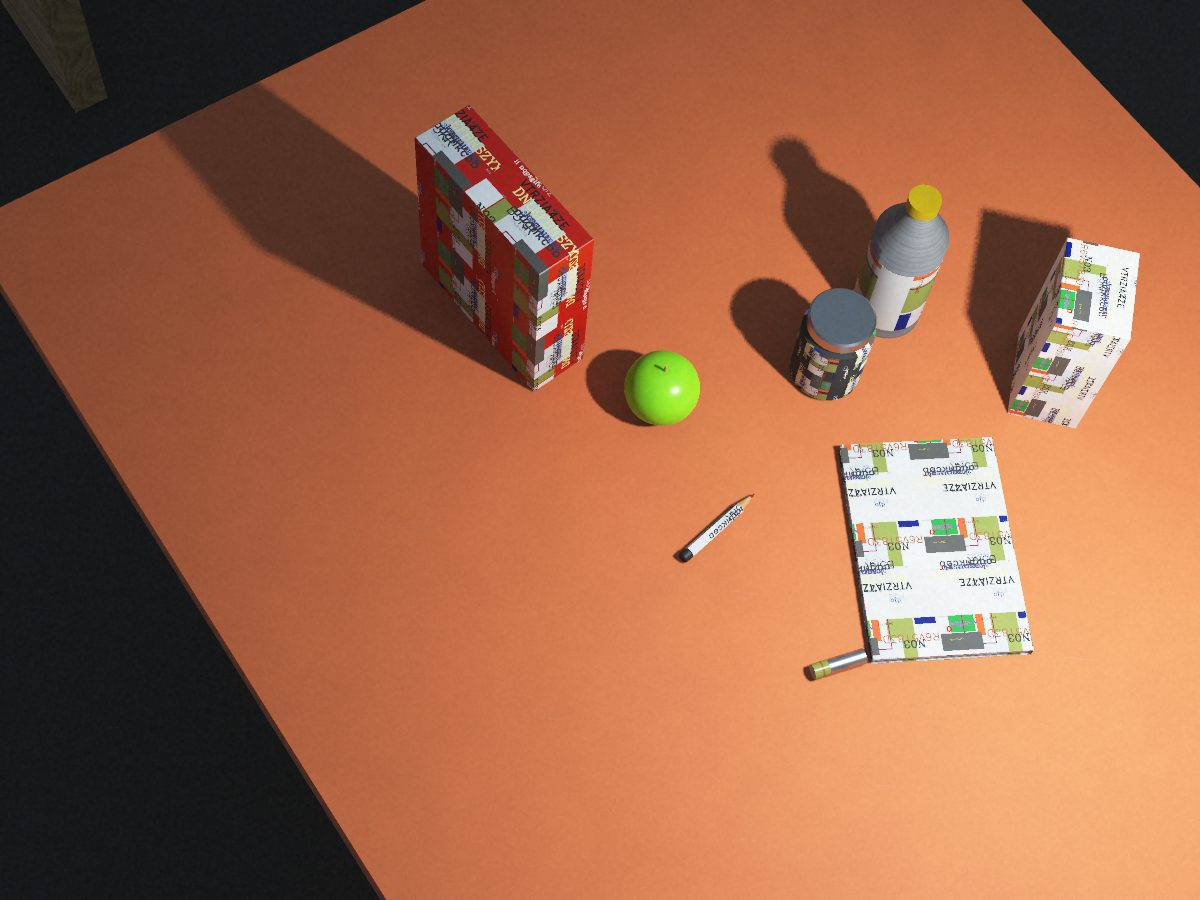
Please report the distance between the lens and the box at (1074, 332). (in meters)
1.64 meters.
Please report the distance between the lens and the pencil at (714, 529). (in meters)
1.70 meters.
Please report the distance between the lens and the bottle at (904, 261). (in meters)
1.70 meters.
